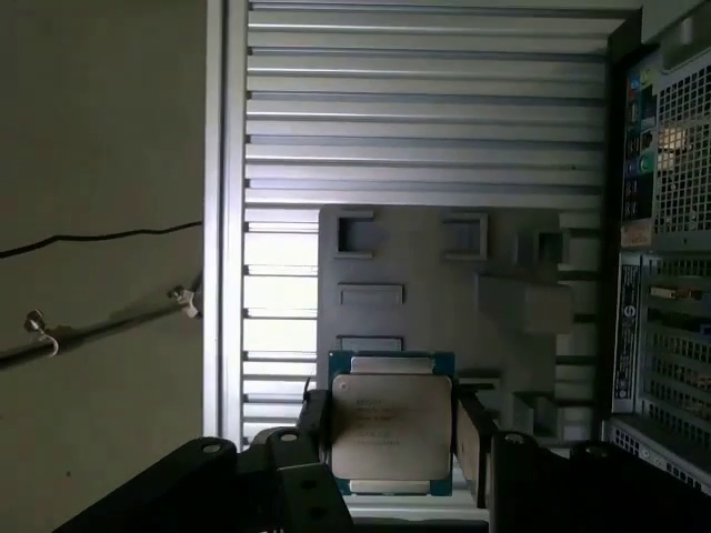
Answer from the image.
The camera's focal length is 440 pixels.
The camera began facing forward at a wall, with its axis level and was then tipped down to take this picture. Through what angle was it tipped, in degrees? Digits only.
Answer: 89
